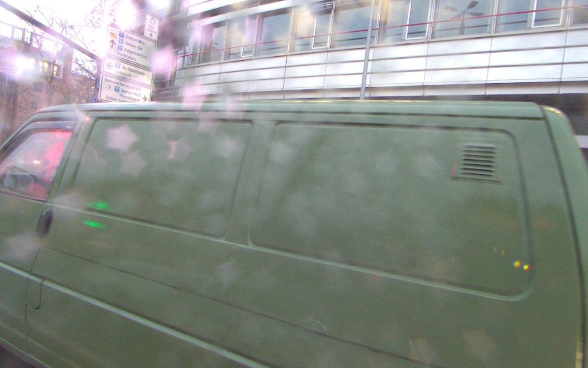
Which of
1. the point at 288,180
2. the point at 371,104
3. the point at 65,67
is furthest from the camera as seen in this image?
the point at 65,67

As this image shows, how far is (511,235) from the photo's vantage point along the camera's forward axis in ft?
4.23

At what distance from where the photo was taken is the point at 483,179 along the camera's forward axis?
1.36 metres

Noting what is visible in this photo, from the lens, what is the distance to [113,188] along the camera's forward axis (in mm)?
2041

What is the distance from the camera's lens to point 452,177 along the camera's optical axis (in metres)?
1.26

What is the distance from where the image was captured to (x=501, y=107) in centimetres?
138

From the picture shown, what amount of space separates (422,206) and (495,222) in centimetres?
21

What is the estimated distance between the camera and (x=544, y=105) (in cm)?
137

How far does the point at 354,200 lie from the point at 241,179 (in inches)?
19.2

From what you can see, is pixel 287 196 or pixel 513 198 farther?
pixel 287 196

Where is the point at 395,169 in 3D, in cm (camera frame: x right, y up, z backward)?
(32, 5, -131)

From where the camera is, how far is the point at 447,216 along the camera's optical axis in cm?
135

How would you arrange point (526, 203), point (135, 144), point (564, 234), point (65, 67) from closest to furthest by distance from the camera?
point (564, 234)
point (526, 203)
point (135, 144)
point (65, 67)

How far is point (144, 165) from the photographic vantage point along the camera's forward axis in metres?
1.98

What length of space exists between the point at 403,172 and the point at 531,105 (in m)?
0.45

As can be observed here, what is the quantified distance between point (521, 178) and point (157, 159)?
5.05 ft

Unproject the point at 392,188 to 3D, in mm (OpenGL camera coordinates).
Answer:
(311, -13, -1290)

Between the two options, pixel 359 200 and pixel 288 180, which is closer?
pixel 359 200

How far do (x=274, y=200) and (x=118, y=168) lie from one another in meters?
1.04

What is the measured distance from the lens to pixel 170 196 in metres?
1.76

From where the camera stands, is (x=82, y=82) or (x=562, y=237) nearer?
(x=562, y=237)

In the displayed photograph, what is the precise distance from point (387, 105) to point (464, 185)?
1.53 feet

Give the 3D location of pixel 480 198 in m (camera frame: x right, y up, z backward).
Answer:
(0.55, -0.04, -1.22)
